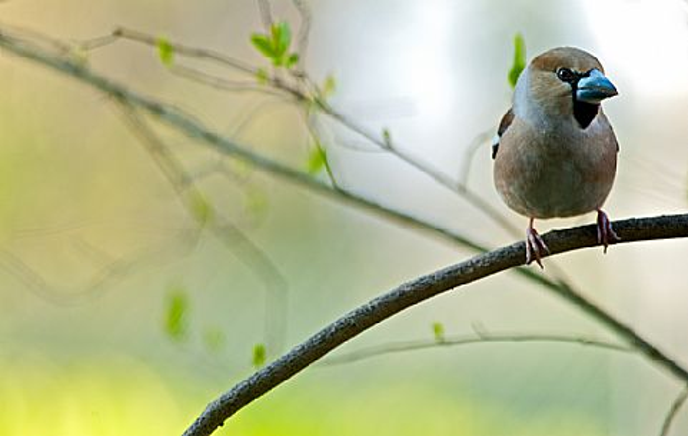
The estimated width of the hawfinch is 2.6 inches.
Based on the photo, the length of the green leaf at x=517, y=59 is estimated at 1.3 inches.
